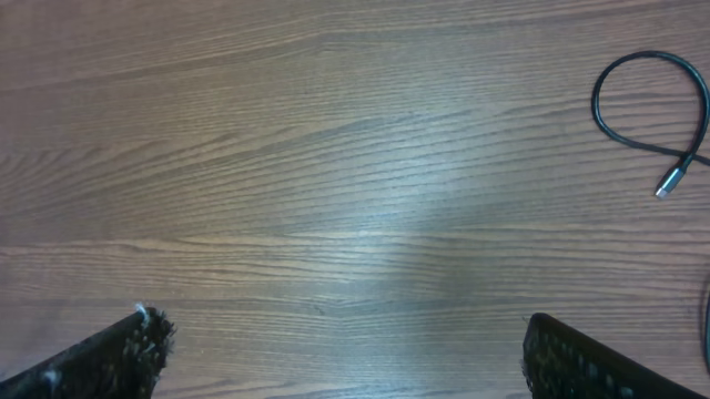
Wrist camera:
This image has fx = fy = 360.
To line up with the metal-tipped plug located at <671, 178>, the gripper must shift right.
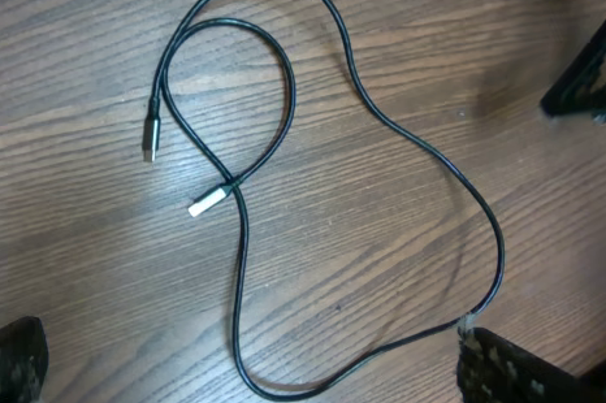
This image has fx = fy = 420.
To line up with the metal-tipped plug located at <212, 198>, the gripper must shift left.
